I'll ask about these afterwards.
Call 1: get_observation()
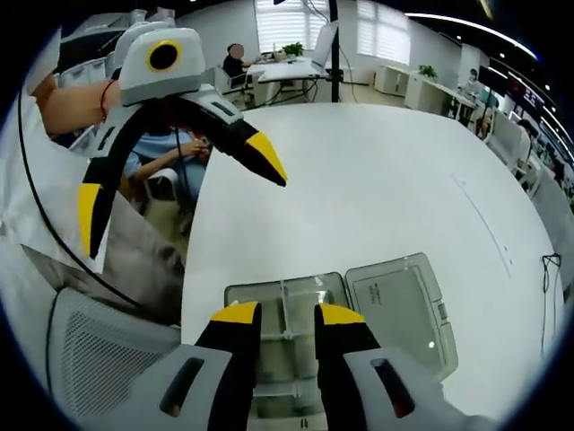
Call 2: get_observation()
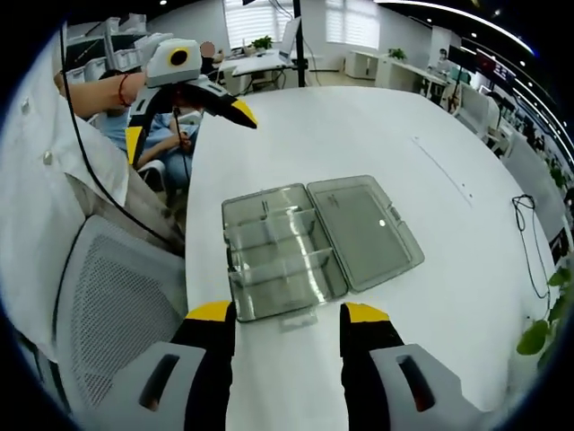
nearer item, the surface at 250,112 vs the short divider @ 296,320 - The short divider @ 296,320
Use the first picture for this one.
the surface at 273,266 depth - 234 millimetres
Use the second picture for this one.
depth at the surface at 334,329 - 189 millimetres
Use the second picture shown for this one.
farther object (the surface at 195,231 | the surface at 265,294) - The surface at 195,231
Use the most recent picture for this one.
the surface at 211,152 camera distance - 409 millimetres
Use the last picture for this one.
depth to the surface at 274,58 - 736 millimetres
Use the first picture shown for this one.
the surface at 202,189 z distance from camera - 339 millimetres
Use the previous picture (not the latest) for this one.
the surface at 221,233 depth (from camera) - 271 millimetres
